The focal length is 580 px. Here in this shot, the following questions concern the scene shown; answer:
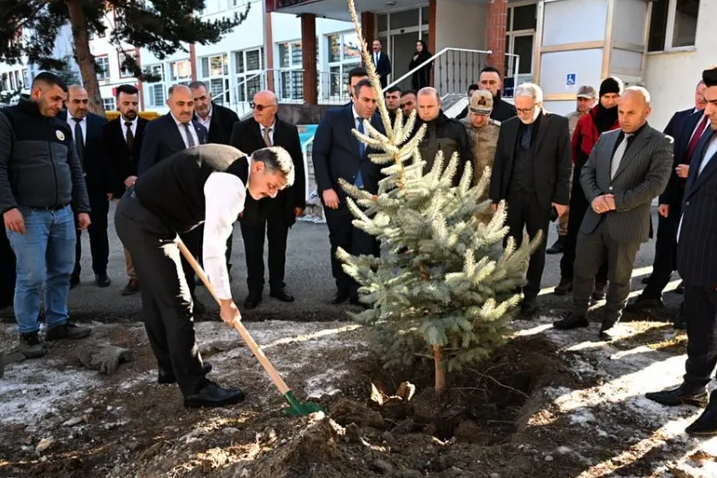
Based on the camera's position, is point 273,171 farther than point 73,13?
No

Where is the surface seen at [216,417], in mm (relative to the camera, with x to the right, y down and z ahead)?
(-883, 1115, 3604)

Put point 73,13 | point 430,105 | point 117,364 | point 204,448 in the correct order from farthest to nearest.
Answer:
point 73,13 → point 430,105 → point 117,364 → point 204,448

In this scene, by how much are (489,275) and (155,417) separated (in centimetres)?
229

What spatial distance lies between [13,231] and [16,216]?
0.58ft

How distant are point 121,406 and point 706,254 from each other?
3726 millimetres

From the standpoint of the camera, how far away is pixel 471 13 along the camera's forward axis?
1664 cm

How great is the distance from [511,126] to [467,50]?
9759 mm

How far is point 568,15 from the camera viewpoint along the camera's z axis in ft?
40.0

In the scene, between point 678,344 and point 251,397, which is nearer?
point 251,397

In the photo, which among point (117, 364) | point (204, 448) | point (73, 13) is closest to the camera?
point (204, 448)

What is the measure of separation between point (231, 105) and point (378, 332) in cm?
2114

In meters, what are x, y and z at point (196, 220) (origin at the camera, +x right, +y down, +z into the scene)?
(-1.03, -0.11, 3.72)

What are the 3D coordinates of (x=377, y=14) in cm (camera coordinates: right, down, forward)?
(60, -694, 1835)

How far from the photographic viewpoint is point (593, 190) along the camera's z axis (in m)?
4.70

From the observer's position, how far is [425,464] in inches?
113

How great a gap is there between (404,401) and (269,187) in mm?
1641

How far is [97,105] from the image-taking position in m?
15.8

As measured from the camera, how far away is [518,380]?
4.15 meters

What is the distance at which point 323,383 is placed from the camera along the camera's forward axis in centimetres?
405

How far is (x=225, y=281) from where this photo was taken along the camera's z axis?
330 cm

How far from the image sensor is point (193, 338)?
3.85 meters
